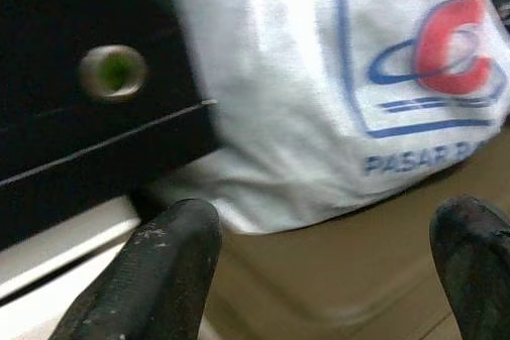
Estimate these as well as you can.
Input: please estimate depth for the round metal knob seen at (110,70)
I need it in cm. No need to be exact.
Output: Approx. 20 centimeters
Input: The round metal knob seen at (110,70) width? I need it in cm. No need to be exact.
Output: Approx. 3 centimeters
